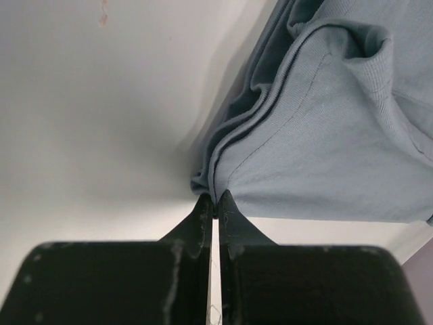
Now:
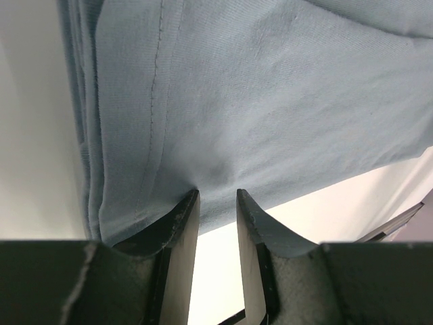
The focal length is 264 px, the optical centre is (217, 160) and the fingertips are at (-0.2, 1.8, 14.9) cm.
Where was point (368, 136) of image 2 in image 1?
[386, 186]
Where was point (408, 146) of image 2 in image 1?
[403, 210]
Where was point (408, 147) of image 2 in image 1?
[403, 211]
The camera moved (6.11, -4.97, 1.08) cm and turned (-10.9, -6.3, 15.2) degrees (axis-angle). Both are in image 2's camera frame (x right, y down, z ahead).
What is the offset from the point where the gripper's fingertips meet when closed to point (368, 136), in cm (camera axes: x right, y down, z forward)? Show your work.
In image 1: (386, 186)
Lens distortion: small
Without the rotation = (386, 186) rotated by (10.9, 6.3, -15.2) degrees = (427, 82)
Parallax in x = 427 - 368 = 59 px
Pixels from centre = 427 - 217 = 210 px
Depth = (focal length * move right - pixels from centre * move ahead) / parallax = (264 * 6.11 - 210 * 1.08) / 59 = (1613.04 - 226.8) / 59 = 1386.24 / 59 = 23.5 cm
Right of the camera ≈ 13.7 cm
Down from the camera ≈ -2.1 cm
From the fingertips = (right, down, depth) - fingertips = (13.7, -2.1, 23.5) - (-0.2, 1.8, 14.9) = (13.9, -3.9, 8.6) cm
Is that point where the fingertips would close? no
